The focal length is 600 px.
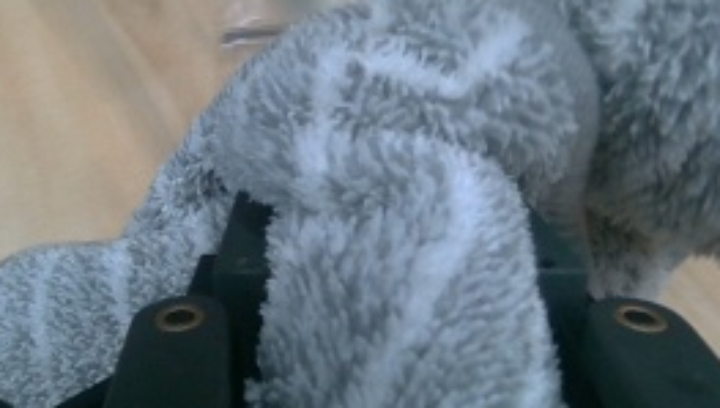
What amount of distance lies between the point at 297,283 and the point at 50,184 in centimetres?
14.9

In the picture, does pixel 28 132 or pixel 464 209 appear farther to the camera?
pixel 28 132

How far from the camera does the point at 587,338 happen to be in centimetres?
7.5

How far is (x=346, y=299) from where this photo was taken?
0.238 ft

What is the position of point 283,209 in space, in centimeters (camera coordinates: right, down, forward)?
(-1.1, 0.1, 8.6)

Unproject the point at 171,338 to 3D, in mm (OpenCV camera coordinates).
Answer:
(-22, 16, 69)

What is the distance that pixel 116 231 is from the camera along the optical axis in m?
0.183

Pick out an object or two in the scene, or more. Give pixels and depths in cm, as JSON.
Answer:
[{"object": "grey striped cloth", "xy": [398, 269], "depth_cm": 7.2}]

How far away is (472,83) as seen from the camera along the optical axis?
85 millimetres

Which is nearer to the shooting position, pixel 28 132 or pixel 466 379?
pixel 466 379

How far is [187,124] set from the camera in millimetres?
198

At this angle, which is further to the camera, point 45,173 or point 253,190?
point 45,173

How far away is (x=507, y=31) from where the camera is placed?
88mm

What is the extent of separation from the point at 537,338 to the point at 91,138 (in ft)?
0.564

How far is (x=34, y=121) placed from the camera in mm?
199

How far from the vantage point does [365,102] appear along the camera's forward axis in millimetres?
85

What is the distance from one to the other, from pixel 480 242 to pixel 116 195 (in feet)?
0.486

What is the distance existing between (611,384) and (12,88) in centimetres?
21.5
